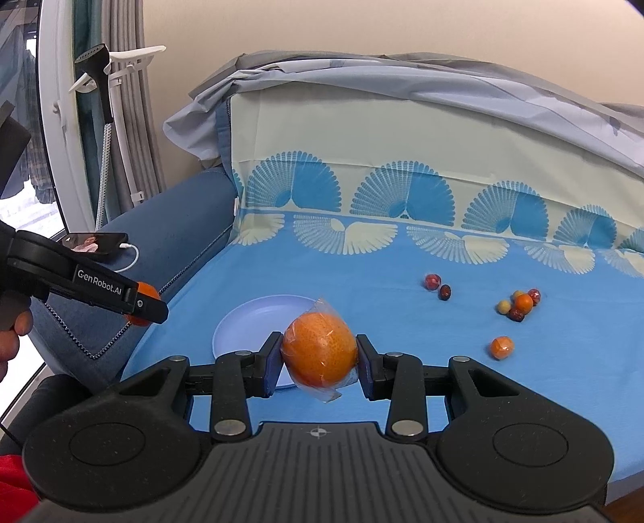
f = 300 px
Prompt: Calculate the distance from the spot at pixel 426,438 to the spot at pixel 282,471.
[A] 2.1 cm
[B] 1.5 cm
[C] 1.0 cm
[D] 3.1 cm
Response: D

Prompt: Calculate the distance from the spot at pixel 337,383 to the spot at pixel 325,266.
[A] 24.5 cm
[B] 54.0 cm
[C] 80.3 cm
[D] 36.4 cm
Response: B

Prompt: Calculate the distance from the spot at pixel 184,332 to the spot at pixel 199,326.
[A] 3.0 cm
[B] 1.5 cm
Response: A

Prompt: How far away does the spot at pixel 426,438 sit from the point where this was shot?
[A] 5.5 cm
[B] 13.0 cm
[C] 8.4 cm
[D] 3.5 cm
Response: A

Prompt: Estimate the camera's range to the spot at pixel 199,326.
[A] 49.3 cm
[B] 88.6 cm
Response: A

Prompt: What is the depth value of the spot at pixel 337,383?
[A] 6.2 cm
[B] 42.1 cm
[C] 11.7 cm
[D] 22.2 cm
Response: C

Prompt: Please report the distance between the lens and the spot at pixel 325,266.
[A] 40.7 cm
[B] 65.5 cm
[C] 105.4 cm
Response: B

